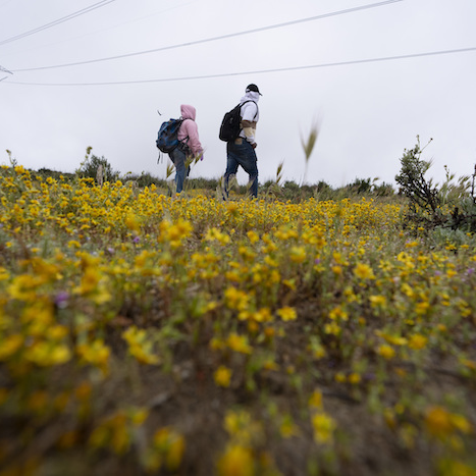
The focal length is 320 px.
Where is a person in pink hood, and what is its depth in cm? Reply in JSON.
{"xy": [187, 146], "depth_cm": 484.1}
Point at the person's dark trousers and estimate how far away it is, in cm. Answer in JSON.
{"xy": [245, 161], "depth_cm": 476.5}
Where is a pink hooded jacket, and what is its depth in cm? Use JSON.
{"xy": [190, 130], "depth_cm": 476.0}
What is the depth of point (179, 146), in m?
4.85
